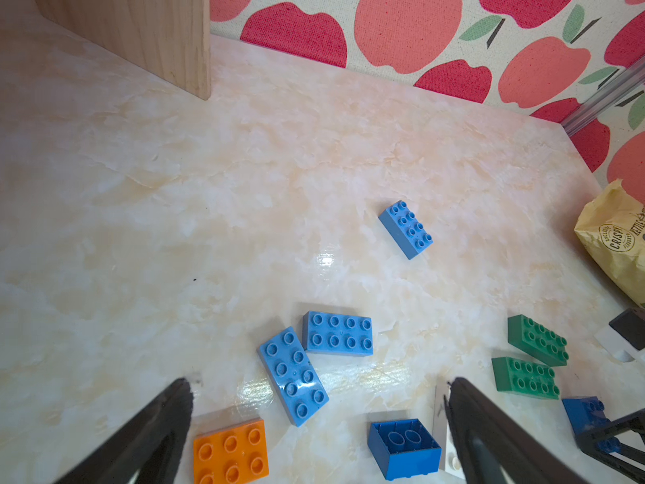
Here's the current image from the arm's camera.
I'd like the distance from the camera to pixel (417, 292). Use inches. 12.5 inches.
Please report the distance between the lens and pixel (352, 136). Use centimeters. 39.5 centimeters.
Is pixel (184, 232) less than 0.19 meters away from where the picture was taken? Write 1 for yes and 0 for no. 0
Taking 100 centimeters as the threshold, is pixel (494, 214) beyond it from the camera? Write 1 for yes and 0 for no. 0
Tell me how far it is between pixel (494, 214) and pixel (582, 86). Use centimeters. 46.4 centimeters.
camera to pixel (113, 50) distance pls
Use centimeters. 31.9 centimeters.
